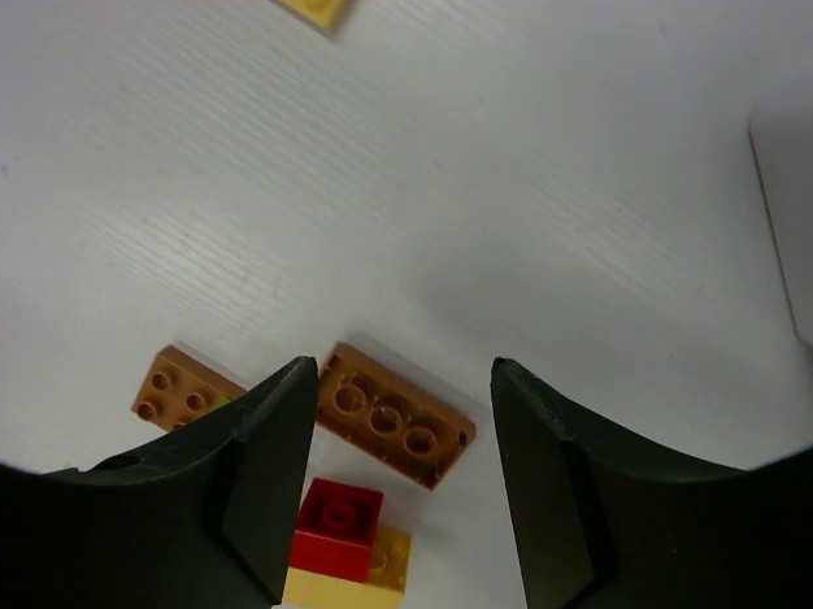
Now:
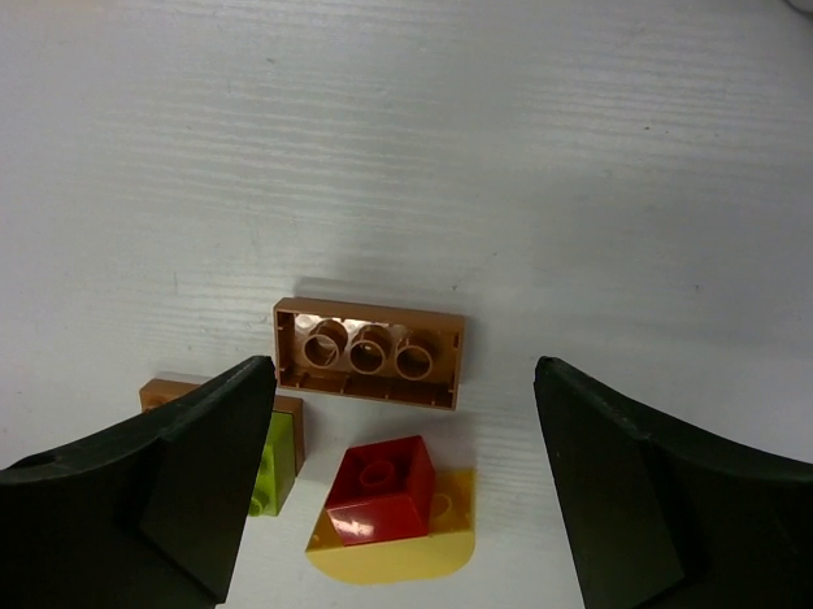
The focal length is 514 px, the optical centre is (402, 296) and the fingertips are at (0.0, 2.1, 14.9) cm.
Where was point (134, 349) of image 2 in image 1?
[167, 314]
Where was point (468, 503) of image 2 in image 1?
[403, 567]
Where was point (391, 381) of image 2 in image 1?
[392, 447]
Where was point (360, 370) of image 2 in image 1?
[374, 429]
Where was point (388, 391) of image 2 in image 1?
[386, 454]
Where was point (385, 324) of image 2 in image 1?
[412, 402]
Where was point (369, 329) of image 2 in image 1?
[395, 397]
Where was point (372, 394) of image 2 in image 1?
[372, 450]
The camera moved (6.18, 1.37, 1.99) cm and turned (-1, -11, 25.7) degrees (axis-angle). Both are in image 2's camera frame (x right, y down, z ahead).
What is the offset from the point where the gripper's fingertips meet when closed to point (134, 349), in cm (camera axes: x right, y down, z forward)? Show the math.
Same point in image 1: (167, 314)
Lens distortion: small
Without the rotation = (167, 314) rotated by (1, 11, -25.7) degrees = (302, 377)
Parallax in x = 302 - 134 = 168 px
Pixels from centre = 302 - 402 = -100 px
Depth = (focal length · move right - pixels from centre · move ahead) / parallax = (514 · 6.18 - (-100) · 1.99) / 168 = (3176.52 - (-199)) / 168 = 3375.52 / 168 = 20.1 cm
Right of the camera = (x - centre x) · depth / focal length = (134 - 402) · 20.1 / 514 = -10.5 cm
Down from the camera = (y - centre y) · depth / focal length = (349 - 296) · 20.1 / 514 = 2.1 cm
Offset = (right, down, depth) - fingertips = (-10.5, 2.1, 20.1) - (0.0, 2.1, 14.9) = (-10.5, 0.0, 5.2) cm
Between the fingers? no
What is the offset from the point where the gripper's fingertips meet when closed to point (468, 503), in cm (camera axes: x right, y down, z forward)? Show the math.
Same point in image 1: (403, 567)
Lens distortion: small
Without the rotation = (403, 567) rotated by (1, 11, -25.7) degrees = (620, 517)
Parallax in x = 620 - 468 = 152 px
Pixels from centre = 620 - 402 = 218 px
Depth = (focal length · move right - pixels from centre · move ahead) / parallax = (514 · 6.18 - 218 · 1.99) / 152 = (3176.52 - 433.82) / 152 = 2742.7 / 152 = 18.0 cm
Right of the camera = (x - centre x) · depth / focal length = (468 - 402) · 18.0 / 514 = 2.3 cm
Down from the camera = (y - centre y) · depth / focal length = (503 - 296) · 18.0 / 514 = 7.2 cm
Offset = (right, down, depth) - fingertips = (2.3, 7.2, 18.0) - (0.0, 2.1, 14.9) = (2.3, 5.1, 3.1) cm
Between the fingers? no
